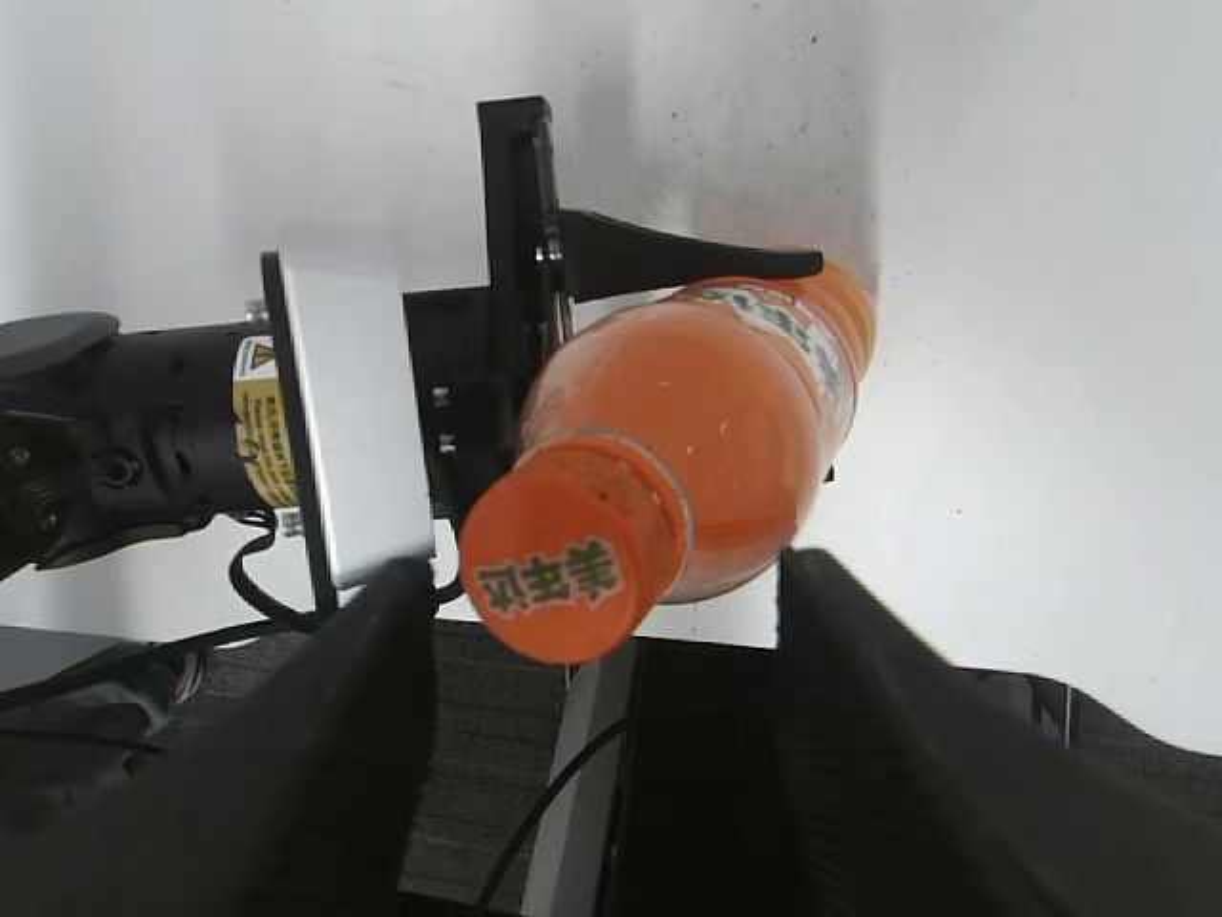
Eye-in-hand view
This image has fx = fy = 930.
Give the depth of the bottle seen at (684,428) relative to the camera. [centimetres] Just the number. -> 15.9
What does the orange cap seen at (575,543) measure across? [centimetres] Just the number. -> 3.5
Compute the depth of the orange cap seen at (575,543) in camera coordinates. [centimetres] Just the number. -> 13.6
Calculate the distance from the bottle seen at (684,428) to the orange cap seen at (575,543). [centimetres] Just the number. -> 3.4
